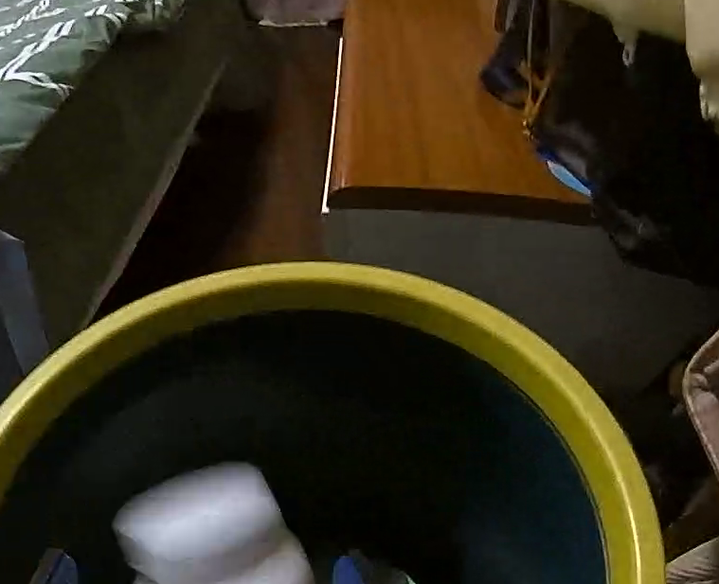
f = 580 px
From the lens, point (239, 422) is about 244 mm away.
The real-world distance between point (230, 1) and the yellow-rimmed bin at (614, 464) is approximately 1935 mm.
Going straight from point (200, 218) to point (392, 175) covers 1109 mm.
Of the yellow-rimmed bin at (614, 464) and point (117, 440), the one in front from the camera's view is the yellow-rimmed bin at (614, 464).
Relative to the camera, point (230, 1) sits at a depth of 1745 mm.
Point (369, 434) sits 254 mm from the camera.
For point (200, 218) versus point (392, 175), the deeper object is point (200, 218).
